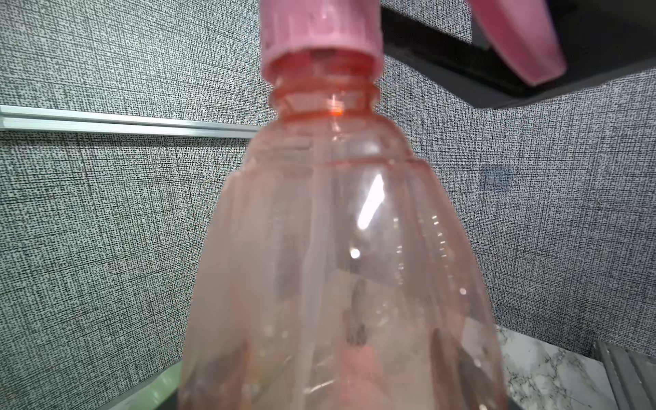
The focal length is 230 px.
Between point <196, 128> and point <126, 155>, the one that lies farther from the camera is point <196, 128>.
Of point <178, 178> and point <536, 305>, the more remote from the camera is point <536, 305>.
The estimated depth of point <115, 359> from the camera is 44 cm.
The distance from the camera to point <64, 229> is 37 cm.
